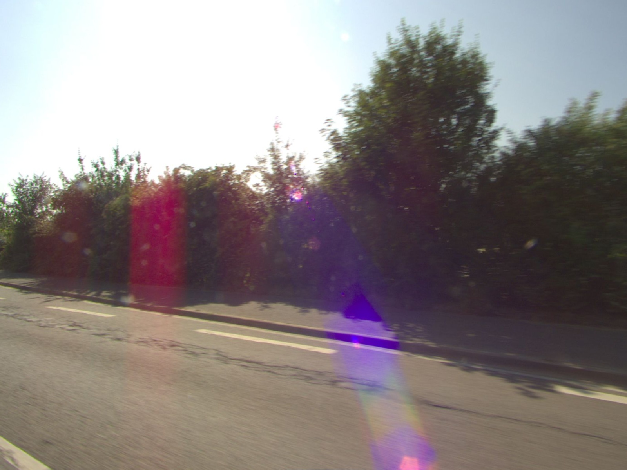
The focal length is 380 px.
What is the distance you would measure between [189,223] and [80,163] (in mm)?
7014

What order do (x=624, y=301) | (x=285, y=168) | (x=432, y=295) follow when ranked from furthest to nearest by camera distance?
1. (x=285, y=168)
2. (x=432, y=295)
3. (x=624, y=301)

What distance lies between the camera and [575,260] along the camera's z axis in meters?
7.05

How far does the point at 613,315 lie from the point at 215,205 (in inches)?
443

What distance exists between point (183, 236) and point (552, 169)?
37.8 ft

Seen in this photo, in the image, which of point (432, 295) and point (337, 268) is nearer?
point (432, 295)

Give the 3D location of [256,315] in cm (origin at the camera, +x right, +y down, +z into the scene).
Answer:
(-127, 174, 867)

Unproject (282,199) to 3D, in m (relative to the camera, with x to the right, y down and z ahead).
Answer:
(-1.05, -1.17, 13.33)

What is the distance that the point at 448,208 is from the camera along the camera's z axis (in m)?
8.45

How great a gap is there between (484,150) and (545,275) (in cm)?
410

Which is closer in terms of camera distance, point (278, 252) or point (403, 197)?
point (403, 197)

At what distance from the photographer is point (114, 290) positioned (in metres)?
13.2

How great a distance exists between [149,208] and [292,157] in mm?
5502

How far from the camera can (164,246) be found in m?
14.5

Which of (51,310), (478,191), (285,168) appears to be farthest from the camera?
(285,168)

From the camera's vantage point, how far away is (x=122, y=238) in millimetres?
16358

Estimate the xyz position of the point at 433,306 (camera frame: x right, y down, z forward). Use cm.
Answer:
(269, 155, 857)

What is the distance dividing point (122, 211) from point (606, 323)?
16536 millimetres

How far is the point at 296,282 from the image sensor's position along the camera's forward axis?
37.6 feet

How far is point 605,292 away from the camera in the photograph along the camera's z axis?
6992 millimetres

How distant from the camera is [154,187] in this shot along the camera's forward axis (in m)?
14.3

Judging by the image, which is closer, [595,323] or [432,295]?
[595,323]

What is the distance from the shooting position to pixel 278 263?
11.6m
